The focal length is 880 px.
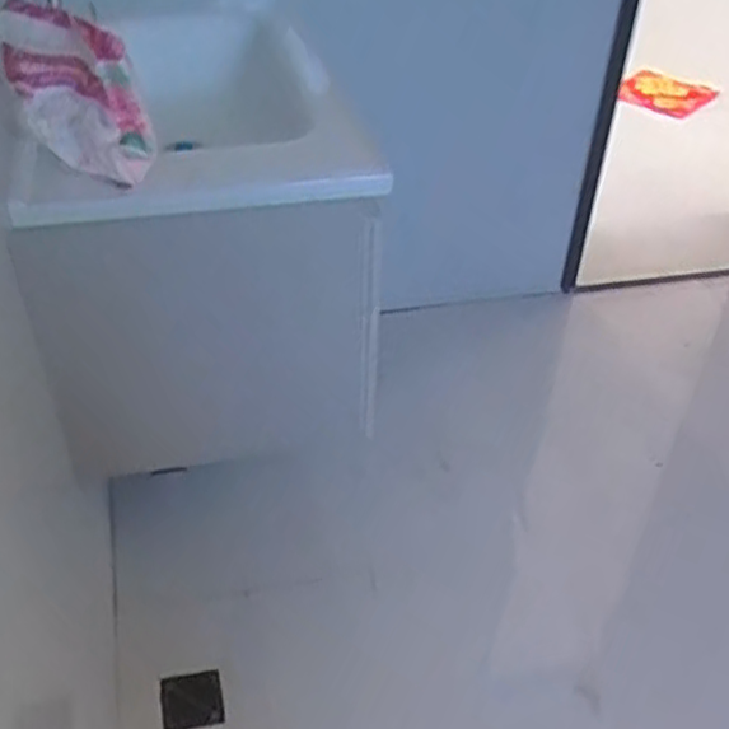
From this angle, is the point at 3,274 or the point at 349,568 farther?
the point at 349,568

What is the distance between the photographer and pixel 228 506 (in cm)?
158.6

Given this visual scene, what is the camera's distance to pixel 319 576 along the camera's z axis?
1668 millimetres

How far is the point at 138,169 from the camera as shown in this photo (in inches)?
41.39

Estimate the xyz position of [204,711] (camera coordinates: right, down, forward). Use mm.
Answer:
(-260, 563, 1407)

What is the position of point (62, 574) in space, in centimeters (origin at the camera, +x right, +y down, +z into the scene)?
(-49.7, 34.6, 143.5)

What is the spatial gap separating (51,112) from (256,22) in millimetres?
507

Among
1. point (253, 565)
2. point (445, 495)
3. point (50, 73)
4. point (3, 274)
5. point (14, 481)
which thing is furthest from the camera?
point (445, 495)

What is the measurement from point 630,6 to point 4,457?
59.38 inches

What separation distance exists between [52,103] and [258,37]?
50.7 centimetres

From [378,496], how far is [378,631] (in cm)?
28.2

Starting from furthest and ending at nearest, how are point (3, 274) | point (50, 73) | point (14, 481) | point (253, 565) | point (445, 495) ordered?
1. point (445, 495)
2. point (253, 565)
3. point (14, 481)
4. point (3, 274)
5. point (50, 73)

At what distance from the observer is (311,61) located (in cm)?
132.1

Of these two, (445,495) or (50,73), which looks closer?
(50,73)

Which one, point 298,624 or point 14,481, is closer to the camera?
point 14,481

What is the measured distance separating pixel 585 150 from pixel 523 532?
0.898 m

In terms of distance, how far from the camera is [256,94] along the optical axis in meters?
1.456

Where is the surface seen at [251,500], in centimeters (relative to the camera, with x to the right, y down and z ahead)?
(-20.7, 24.8, 159.5)

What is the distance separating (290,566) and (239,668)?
0.207 metres

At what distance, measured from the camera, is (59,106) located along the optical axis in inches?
40.78

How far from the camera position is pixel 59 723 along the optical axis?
137.0 cm

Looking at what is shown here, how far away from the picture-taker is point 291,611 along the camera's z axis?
1.660 m

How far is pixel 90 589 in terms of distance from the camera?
1458mm
